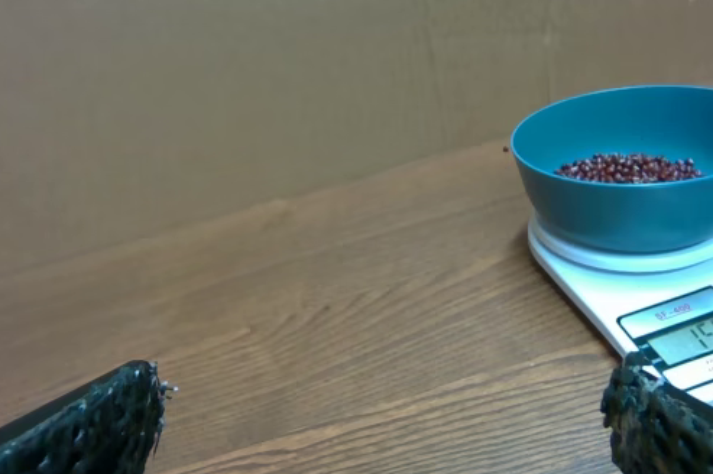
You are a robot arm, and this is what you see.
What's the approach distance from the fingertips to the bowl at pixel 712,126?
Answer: The approach depth from the fingertips to the bowl at pixel 712,126 is about 27.5 cm.
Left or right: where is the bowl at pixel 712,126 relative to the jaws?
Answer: Relative to the end effector, the bowl at pixel 712,126 falls on the right.
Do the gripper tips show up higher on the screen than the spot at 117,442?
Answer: Yes.
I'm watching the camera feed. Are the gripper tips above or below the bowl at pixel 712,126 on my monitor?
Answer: In the 2D image, the gripper tips are below the bowl at pixel 712,126.
